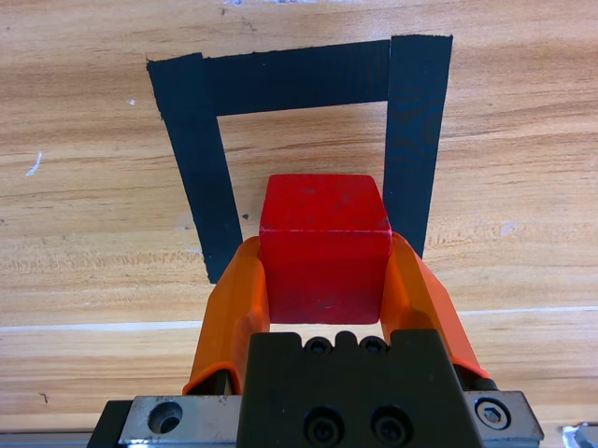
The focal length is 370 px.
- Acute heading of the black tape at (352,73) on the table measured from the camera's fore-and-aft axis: 82°
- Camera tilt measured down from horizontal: 56°
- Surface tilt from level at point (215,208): 0°
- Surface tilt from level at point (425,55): 1°
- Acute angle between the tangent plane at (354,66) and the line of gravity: 90°
